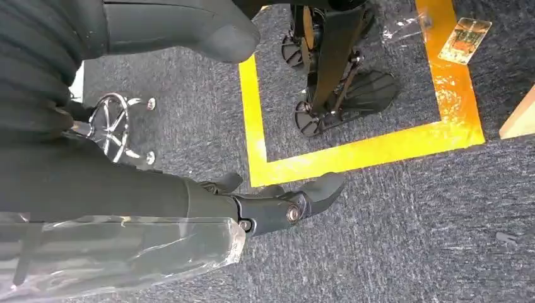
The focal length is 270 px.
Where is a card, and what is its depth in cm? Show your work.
Position in the image: (465, 40)
Edges: (452, 32), (477, 47)
Span in pixels = √((477 − 452)² + (47 − 32)²) = 29 px
Actual span ≈ 5.4 cm
Depth = focal length × actual span / span in pixels = 270 × 5.4 / 29 = 50.3 cm
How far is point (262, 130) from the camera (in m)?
0.739
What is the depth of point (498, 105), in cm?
47.3
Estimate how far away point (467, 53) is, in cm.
50.8
